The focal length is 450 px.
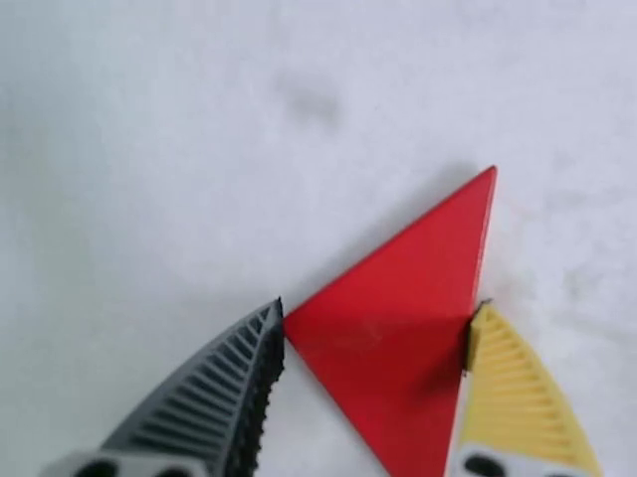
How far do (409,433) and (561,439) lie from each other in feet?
0.153

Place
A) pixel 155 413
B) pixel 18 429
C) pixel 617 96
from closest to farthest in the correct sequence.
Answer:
pixel 155 413 < pixel 617 96 < pixel 18 429

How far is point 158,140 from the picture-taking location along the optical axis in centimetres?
12.5

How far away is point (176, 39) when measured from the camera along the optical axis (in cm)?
12.1

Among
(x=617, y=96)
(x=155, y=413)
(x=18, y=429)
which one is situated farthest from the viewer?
(x=18, y=429)

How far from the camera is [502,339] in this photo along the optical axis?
10.6cm

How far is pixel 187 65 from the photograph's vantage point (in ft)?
0.401

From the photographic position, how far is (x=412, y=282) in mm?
115

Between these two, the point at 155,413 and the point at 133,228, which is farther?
the point at 133,228

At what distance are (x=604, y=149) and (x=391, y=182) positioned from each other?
5.4 cm

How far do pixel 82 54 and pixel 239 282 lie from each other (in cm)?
7.6

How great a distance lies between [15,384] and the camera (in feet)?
0.436

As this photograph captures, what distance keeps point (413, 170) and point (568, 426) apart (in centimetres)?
6.8

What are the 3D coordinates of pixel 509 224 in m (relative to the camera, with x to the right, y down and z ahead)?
(0.051, -0.004, 0.120)

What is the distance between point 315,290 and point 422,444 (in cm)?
5.0

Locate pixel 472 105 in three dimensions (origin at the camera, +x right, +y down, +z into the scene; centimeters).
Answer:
(4.0, -3.5, 11.7)

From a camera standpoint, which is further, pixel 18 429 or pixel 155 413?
pixel 18 429

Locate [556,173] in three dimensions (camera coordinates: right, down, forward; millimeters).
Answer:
(62, -17, 117)

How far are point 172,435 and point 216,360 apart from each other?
2.0 centimetres

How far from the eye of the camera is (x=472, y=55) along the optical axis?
0.379ft

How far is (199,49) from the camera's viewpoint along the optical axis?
4.77 inches

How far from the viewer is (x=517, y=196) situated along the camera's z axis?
118mm
